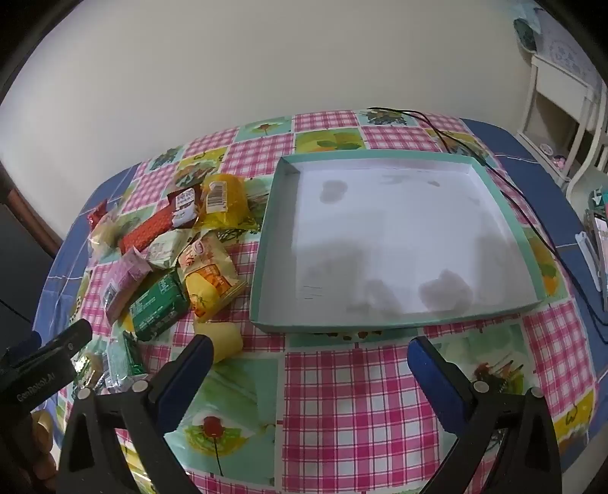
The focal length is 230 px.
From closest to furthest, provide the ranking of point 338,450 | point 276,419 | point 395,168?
point 338,450
point 276,419
point 395,168

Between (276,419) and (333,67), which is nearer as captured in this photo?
(276,419)

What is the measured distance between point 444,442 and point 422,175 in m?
0.31

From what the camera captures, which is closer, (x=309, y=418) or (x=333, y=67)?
(x=309, y=418)

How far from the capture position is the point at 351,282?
0.695ft

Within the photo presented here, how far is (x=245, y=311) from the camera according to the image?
0.703 ft

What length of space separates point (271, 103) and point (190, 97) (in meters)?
0.19

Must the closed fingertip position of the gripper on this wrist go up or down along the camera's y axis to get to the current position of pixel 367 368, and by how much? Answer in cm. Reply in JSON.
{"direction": "down", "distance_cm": 4.4}

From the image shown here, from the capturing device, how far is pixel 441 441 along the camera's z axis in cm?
12.1

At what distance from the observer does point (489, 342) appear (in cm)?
15.9

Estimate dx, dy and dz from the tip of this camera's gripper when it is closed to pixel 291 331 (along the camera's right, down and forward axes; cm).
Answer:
(-1.5, 1.5, 5.3)

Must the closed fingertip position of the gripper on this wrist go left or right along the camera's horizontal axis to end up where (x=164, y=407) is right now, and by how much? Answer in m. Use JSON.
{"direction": "left", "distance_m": 0.050}

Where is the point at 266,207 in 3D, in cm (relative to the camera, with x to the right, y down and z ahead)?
(-4.4, -6.3, 23.9)

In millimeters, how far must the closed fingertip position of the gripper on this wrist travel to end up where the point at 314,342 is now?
67

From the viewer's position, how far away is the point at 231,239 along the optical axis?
266mm

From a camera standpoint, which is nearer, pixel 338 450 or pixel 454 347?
pixel 338 450

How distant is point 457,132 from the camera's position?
0.34m

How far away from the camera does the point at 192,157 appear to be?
1.287 feet

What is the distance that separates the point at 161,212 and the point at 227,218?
160 millimetres

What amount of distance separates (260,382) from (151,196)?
1.278 feet

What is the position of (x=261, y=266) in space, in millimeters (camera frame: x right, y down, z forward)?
(-43, -1, 212)

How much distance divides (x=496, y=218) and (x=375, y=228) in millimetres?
171

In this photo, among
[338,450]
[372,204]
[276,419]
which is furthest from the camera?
[372,204]

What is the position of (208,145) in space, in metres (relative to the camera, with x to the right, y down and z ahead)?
(-0.208, -0.253, 0.406)

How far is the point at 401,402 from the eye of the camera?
14.9 centimetres

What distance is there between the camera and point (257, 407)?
6.38 inches

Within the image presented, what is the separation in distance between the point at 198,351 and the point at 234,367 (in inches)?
4.37
